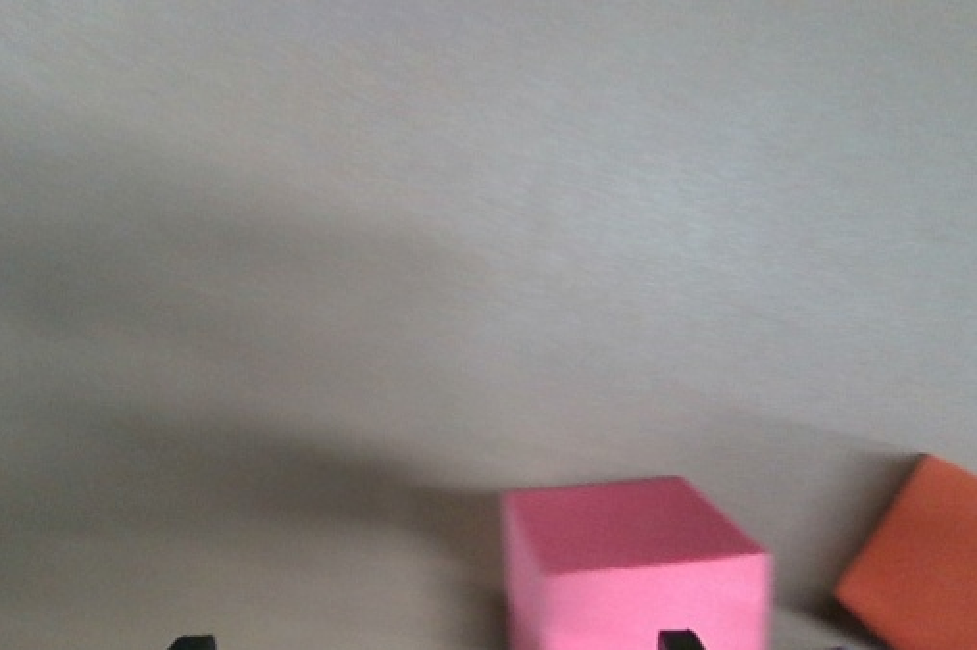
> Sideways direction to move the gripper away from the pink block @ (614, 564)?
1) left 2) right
1
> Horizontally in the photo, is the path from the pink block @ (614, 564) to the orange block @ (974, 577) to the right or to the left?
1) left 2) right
2
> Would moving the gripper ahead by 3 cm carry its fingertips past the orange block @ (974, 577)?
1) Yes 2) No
2
